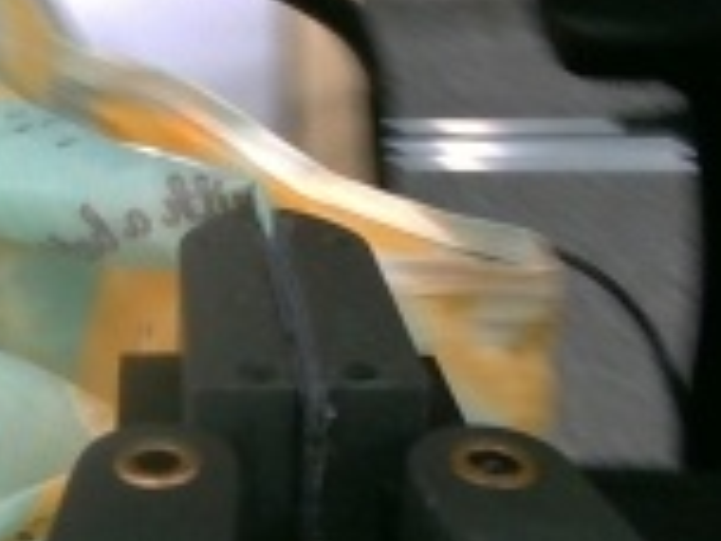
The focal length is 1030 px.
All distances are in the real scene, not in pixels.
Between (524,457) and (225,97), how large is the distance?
24.1cm

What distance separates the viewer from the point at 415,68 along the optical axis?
150.4 centimetres

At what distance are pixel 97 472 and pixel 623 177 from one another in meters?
1.375

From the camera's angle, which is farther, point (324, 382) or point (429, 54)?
point (429, 54)

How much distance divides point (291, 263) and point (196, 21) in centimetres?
24.6

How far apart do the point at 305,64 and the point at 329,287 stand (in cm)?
23.5

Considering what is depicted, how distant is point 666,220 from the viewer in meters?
1.349

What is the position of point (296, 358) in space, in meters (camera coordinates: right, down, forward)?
(-0.006, 0.007, 0.087)

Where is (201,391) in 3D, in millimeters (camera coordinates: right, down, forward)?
(-13, 9, 80)

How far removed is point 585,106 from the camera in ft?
4.872

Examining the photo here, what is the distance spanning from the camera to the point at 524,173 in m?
1.381

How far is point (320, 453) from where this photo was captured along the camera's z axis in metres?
0.081

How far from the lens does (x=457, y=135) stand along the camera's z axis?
56.01 inches

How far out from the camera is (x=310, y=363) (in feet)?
0.278

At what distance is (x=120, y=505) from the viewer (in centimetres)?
6.6

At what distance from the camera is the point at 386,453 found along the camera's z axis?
0.270 feet

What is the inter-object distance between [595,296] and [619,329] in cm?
4.9

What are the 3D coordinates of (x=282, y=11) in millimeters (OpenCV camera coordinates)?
(-26, -85, 337)

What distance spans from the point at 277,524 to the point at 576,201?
1.304m
